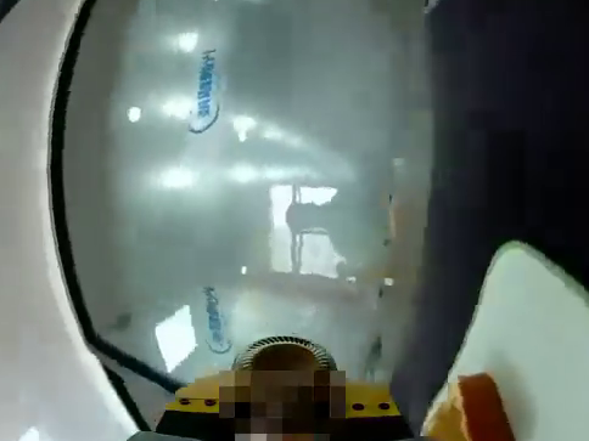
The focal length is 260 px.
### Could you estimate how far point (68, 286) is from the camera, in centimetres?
Point (68, 286) sits about 93.6 centimetres away.

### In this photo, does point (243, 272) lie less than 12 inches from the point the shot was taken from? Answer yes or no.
No

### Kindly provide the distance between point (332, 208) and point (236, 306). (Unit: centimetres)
roughly 38.7 centimetres

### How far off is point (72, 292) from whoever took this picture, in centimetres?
95.0 centimetres.

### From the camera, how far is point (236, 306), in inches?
Point (236, 306) sits about 27.1 inches away.

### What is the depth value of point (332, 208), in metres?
About 0.572 metres from the camera.

